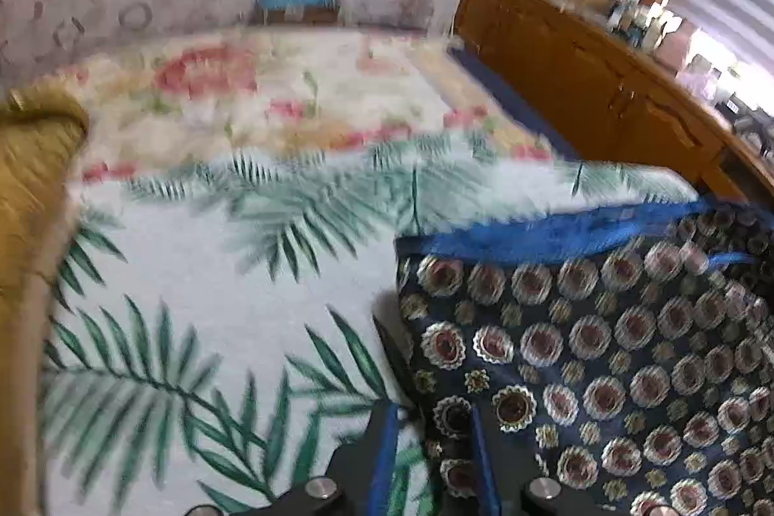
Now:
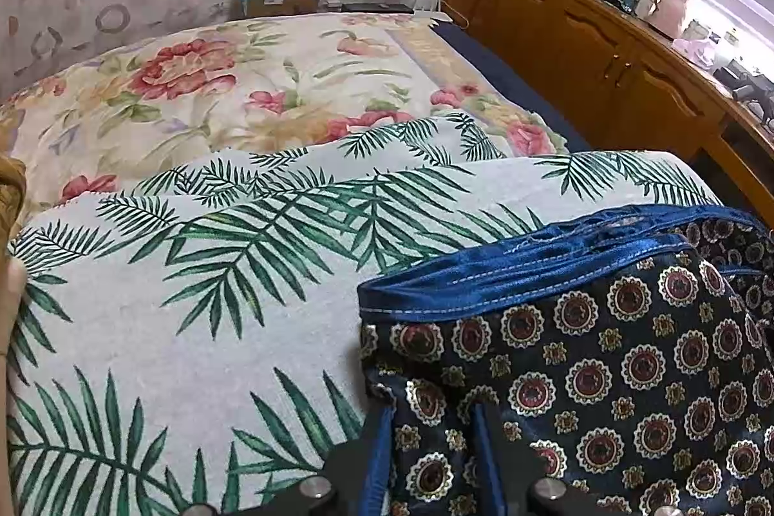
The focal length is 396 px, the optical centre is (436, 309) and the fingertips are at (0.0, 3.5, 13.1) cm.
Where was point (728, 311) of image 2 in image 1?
[709, 286]
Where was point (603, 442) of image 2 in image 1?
[605, 392]
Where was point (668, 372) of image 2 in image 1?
[656, 333]
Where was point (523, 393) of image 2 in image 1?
[534, 343]
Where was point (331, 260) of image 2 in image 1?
[378, 230]
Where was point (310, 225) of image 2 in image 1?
[359, 200]
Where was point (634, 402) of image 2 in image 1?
[629, 358]
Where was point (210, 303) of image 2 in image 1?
[270, 253]
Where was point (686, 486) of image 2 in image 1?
[684, 436]
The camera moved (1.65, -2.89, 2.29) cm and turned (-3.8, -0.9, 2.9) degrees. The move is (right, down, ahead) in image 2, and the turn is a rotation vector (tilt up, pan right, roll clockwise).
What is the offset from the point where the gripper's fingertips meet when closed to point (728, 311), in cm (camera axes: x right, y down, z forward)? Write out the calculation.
Match in image 1: (709, 286)
Lens distortion: too large to triangulate
Depth ≈ 12.9 cm
Right of the camera ≈ 11.9 cm
Down from the camera ≈ 0.1 cm
From the fingertips = (right, down, depth) - fingertips = (11.9, 0.1, 12.9) - (0.0, 3.5, 13.1) = (11.9, -3.4, -0.2) cm
Is that point where the fingertips would close? no
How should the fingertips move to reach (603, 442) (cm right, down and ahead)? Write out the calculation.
Match in image 1: (605, 392)
Lens distortion: too large to triangulate
Depth ≈ 12.5 cm
Right of the camera ≈ 5.9 cm
Down from the camera ≈ 4.7 cm
From the fingertips = (right, down, depth) - fingertips = (5.9, 4.7, 12.5) - (0.0, 3.5, 13.1) = (5.9, 1.2, -0.6) cm
Is that point where the fingertips would close? no
